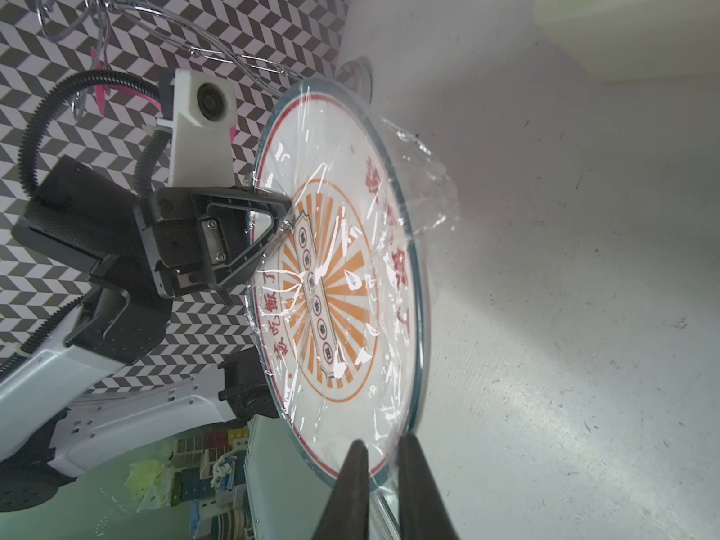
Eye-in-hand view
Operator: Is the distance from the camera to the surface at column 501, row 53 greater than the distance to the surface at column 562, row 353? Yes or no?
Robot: Yes
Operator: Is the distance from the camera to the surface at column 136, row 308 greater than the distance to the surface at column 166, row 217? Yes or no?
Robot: Yes
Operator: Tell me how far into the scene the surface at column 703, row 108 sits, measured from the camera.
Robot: Roughly 16.1 cm
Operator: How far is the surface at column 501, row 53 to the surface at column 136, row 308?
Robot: Roughly 37.4 cm
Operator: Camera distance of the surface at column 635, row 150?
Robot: Roughly 18.1 cm
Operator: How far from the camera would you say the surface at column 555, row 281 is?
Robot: Roughly 20.8 cm
